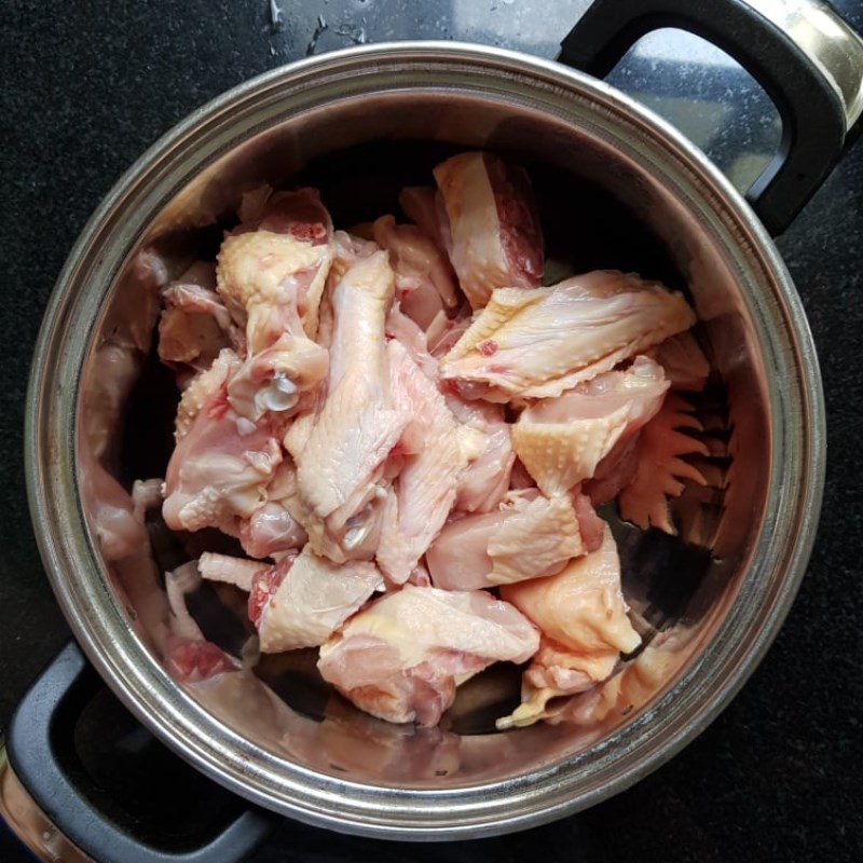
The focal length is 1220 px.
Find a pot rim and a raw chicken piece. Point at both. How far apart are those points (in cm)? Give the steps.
Pot rim: at (316, 785), depth ≈ 38.1 cm
Raw chicken piece: at (351, 422), depth ≈ 38.8 cm
Offset across the image ≈ 11.4 cm
Depth offset = 38.8 - 38.1 = 0.7 cm
Total distance = √(offset across the image² + depth offset²) = √(11.4² + 0.7²) = 11.4 cm
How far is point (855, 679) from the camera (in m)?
0.438
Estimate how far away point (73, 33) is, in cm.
43.6
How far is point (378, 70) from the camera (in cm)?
36.8
